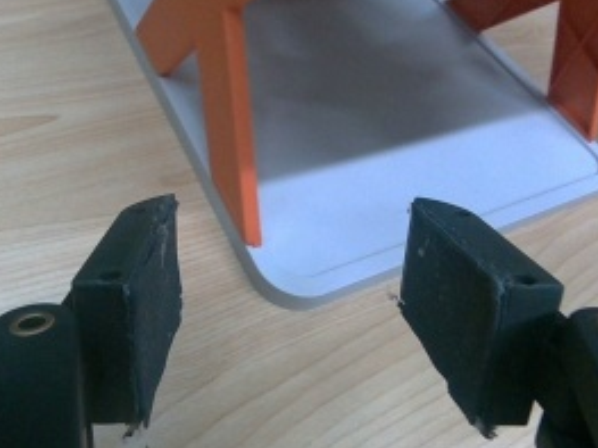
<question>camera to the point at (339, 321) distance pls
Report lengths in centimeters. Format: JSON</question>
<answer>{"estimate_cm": 21.1}</answer>
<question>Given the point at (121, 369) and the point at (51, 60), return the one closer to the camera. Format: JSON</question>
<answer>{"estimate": "point at (121, 369)"}</answer>
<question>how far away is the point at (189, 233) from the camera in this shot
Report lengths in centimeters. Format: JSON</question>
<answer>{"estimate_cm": 21.4}</answer>
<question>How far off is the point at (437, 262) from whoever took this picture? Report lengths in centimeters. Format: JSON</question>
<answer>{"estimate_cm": 9.6}</answer>
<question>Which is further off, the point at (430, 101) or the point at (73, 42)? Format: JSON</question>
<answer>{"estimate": "point at (430, 101)"}</answer>
